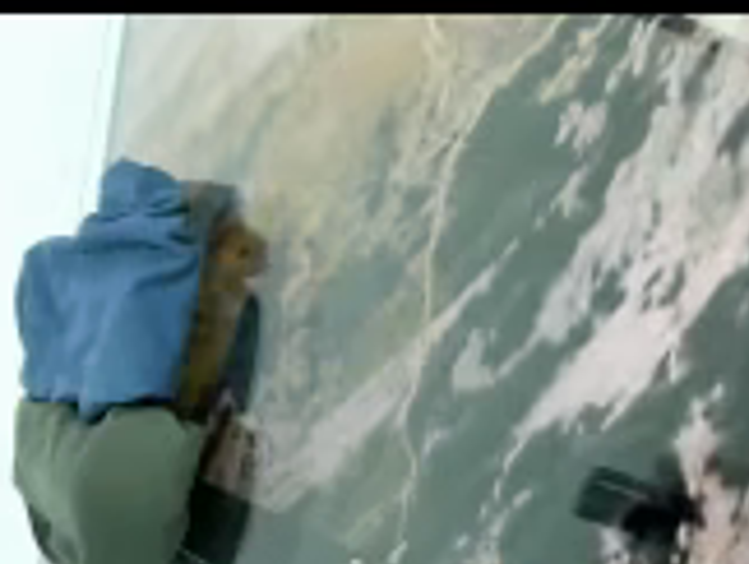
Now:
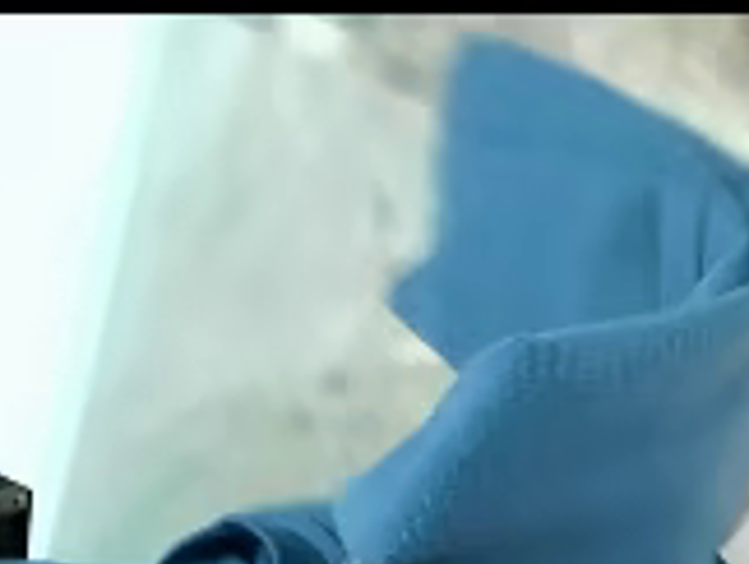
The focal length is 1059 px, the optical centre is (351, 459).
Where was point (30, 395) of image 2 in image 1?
[51, 109]
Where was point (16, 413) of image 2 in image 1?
[41, 128]
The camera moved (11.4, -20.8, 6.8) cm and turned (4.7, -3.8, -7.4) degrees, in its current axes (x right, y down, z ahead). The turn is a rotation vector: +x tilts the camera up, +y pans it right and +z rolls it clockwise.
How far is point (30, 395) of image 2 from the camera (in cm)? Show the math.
Same point in image 1: (51, 109)
Lens distortion: small
With the camera's turn undone = (51, 109) rotated by (-4.7, 3.8, 7.4) degrees = (172, 178)
Shift in y = 178 − 395 = -217 px
Pixels from centre = 178 − 459 = -281 px
Depth = (focal length × move down − pixels from centre × move ahead) / shift = (1059 × (-20.8) − (-281) × 6.8) / (-217) = (-22027.2 − (-1910.8)) / (-217) = -20116.4 / (-217) = 92.7 cm
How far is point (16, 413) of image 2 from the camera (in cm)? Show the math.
Same point in image 1: (41, 128)
Lens distortion: small
With the camera's turn undone = (41, 128) rotated by (-4.7, 3.8, 7.4) degrees = (160, 194)
Shift in y = 194 − 413 = -219 px
Pixels from centre = 194 − 459 = -265 px
Depth = (focal length × move down − pixels from centre × move ahead) / shift = (1059 × (-20.8) − (-265) × 6.8) / (-219) = (-22027.2 − (-1802)) / (-219) = -20225.2 / (-219) = 92.4 cm
